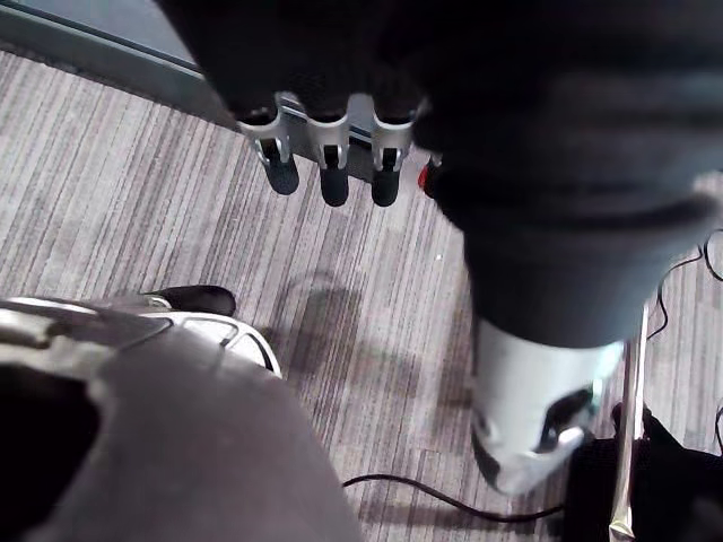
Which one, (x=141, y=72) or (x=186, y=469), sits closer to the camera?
(x=186, y=469)

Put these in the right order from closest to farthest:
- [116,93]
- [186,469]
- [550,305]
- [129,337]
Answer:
[550,305], [186,469], [129,337], [116,93]

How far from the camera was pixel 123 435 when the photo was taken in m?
0.100

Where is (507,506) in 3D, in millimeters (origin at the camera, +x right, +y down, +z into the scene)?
(242, 400, 608)

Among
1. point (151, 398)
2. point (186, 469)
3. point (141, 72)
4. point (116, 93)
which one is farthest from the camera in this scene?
point (116, 93)

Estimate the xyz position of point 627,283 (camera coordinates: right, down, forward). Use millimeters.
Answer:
(46, 1, 61)

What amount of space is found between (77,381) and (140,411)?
26 millimetres

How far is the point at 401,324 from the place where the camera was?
581 mm

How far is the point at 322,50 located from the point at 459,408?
61.4 centimetres

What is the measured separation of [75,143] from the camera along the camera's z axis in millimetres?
486

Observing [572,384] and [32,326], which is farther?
[32,326]

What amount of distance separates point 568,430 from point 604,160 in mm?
66

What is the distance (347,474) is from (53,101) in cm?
70.1

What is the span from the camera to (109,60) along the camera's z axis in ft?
1.449

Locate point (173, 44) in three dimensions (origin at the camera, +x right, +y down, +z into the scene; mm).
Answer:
(-240, -286, 415)

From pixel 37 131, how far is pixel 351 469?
673mm

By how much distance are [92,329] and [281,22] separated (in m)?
0.145

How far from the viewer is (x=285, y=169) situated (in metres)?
0.164

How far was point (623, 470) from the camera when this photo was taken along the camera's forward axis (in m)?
0.496

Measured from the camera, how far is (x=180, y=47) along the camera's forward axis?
0.416 meters

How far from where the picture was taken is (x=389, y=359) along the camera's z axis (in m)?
0.571

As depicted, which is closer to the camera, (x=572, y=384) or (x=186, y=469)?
(x=572, y=384)

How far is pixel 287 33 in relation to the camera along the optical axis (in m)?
0.067
